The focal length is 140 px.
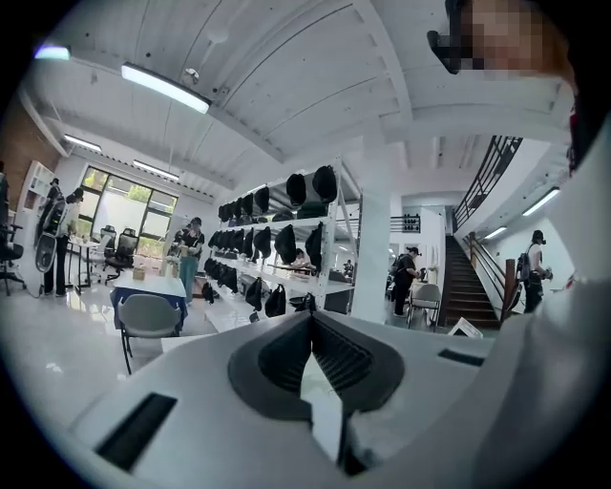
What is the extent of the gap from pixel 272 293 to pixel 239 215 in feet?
3.715

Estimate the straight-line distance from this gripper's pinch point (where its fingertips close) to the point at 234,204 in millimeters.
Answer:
1846

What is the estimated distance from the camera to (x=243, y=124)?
160.8 cm

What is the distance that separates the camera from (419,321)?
7.292 feet

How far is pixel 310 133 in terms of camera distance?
1.722m

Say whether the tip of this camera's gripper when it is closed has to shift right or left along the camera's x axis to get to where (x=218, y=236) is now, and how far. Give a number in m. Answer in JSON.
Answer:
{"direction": "left", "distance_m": 1.184}

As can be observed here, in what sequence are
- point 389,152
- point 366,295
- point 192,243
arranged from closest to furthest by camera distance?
point 366,295 < point 389,152 < point 192,243

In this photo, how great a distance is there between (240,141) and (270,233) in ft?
6.365

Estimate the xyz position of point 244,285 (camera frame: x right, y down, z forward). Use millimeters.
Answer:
(-742, 521, 1588)

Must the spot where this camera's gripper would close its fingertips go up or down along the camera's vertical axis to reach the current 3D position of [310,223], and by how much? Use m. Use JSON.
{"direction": "up", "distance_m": 0.162}

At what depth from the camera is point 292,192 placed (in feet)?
3.283

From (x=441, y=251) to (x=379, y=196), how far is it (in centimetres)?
257.4

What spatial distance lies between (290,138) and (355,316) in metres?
2.351

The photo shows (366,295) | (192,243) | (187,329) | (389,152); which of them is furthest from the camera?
(192,243)

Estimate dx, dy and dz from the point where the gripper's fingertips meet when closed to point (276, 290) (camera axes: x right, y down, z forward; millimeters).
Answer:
(-214, 274, 800)

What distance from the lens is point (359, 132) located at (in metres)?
1.401

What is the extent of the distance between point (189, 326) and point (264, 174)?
2.816 metres

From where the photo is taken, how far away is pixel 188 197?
11.655ft

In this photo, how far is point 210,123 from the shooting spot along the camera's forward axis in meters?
1.537

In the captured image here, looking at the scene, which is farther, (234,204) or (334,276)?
(234,204)

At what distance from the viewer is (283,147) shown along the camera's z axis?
205.7 centimetres

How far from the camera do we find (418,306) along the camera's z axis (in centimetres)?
183.5

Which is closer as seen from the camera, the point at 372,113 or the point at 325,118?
the point at 372,113

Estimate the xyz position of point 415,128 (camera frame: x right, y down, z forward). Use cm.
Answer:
(113.4, -118.5, 106.5)

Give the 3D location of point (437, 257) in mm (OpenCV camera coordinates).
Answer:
(2748, 344, 2432)

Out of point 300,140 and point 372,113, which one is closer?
point 372,113

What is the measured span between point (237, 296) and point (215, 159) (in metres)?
2.703
